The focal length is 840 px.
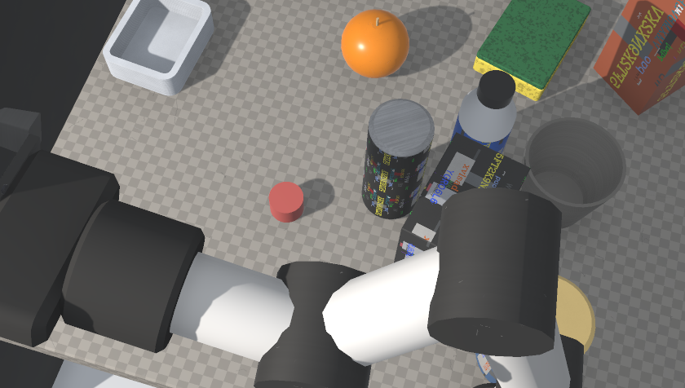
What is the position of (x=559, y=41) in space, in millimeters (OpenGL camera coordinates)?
(215, 151, -836)

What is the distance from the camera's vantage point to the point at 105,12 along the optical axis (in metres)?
1.309

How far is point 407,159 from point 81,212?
0.316m

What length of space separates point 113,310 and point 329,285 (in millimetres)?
99

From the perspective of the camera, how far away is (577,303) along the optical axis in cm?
63.6

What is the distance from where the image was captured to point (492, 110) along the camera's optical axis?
0.700 metres

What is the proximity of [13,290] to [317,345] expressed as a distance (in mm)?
139

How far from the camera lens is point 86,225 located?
40.7 centimetres

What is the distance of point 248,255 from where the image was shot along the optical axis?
0.764 m

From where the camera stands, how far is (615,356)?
0.732 metres

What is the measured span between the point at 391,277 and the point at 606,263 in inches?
17.52

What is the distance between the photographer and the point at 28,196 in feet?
1.338

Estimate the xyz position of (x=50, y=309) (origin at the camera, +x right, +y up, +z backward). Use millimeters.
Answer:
(-132, -52, -380)

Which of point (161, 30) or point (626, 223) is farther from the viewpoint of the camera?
point (161, 30)

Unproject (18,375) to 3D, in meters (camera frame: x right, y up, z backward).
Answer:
(-0.520, -0.291, -1.352)

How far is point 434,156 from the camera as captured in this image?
811 millimetres

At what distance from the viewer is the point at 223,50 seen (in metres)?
0.857

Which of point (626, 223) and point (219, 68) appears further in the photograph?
point (219, 68)

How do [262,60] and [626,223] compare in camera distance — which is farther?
[262,60]

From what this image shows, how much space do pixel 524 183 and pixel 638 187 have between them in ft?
0.429

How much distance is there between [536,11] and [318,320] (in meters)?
0.558
